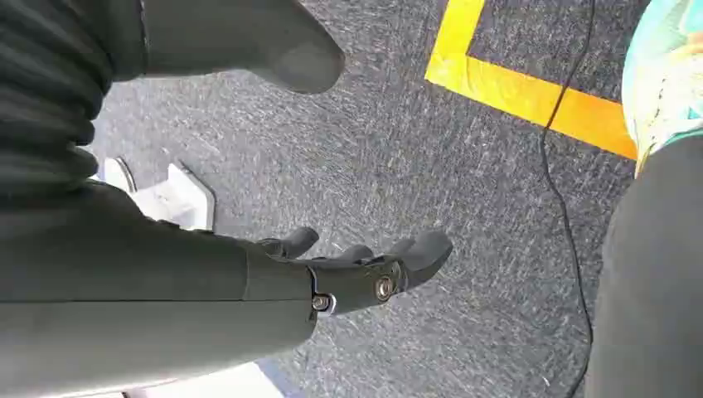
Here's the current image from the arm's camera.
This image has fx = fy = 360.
<question>Which is the more distant of the spot at (621, 75) and the spot at (597, 283)?</question>
<answer>The spot at (597, 283)</answer>
<question>Do you think the spot at (532, 31) or the spot at (420, 50) is closer to the camera?</question>
<answer>The spot at (532, 31)</answer>
<question>Roughly how far is the spot at (649, 234) from the spot at (425, 34) in the actual scene, in metres? Roughly is fine.</question>
<answer>0.47 metres</answer>
<question>Find the depth of the spot at (425, 34). Use metres. Roughly is fine.</question>
<answer>0.63 metres</answer>
<question>Compute the depth of the spot at (649, 234) in camera coordinates. Use metres. Roughly is fine.</question>
<answer>0.31 metres</answer>
